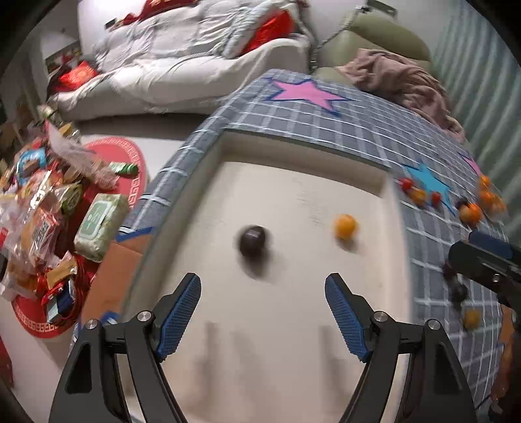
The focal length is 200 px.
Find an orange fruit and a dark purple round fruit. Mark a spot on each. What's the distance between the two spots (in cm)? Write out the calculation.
Orange fruit: pixel (346, 225), depth ≈ 16.6 cm
Dark purple round fruit: pixel (252, 238), depth ≈ 14.9 cm
Gap in the image plane ≈ 8.2 cm
Depth gap = 16.6 - 14.9 = 1.7 cm
Total distance = √(gap in the image plane² + depth gap²) = √(8.2² + 1.7²) = 8.4 cm
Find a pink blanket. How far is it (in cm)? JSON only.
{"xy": [389, 75], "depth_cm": 58.6}
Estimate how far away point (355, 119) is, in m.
0.331
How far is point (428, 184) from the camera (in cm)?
24.9
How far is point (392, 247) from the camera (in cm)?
17.0
